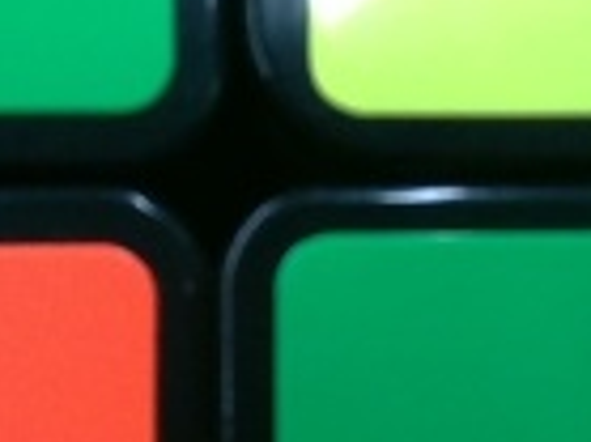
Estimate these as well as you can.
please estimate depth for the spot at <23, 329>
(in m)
Along the camera's viewing axis, the spot at <23, 329> is 0.048 m out.
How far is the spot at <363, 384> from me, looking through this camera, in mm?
Seen from the camera, the spot at <363, 384> lies at a depth of 49 mm.
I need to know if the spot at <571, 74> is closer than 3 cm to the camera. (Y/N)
N.
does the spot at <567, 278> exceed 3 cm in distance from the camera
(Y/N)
Y.
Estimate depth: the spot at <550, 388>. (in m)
Measured from the camera, the spot at <550, 388> is 0.049 m away.
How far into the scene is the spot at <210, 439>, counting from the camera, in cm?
The distance between the lens and the spot at <210, 439> is 4.9 cm.
